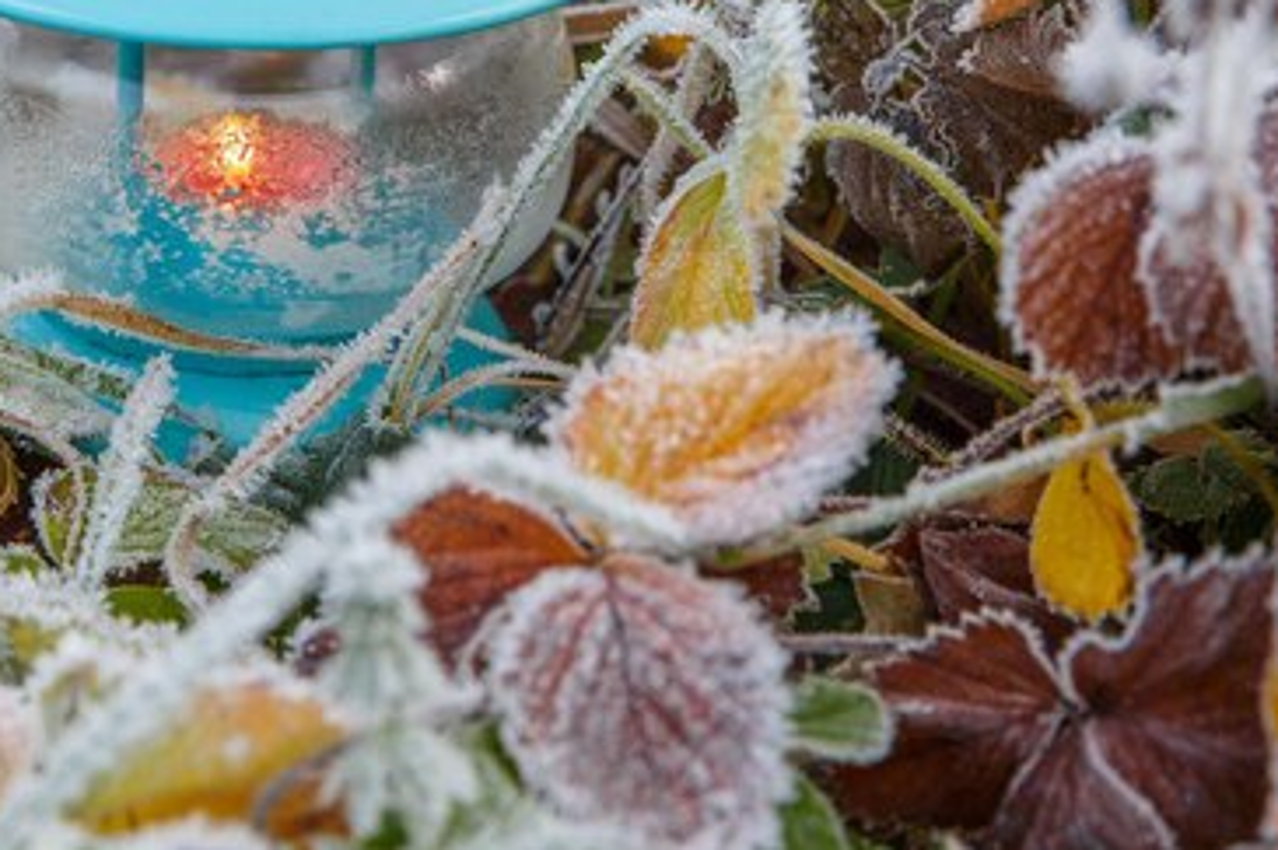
- the lantern base depth (from camera) (millimeters): 563
- the red leaf at pixel (1181, 285) range from camera (millimeters): 425
- camera depth of the plant stem at pixel (1020, 470) (millimeters): 437
- d(the lantern base at pixel (246, 379), the plant stem at pixel (1020, 470)) (millimeters): 170
- camera range to pixel (484, 550) (millimeters): 445
- 3D dist the red leaf at pixel (1181, 285) to pixel (484, 550) (millimeters): 100
- distance camera to pixel (1059, 561) (millimeters): 458
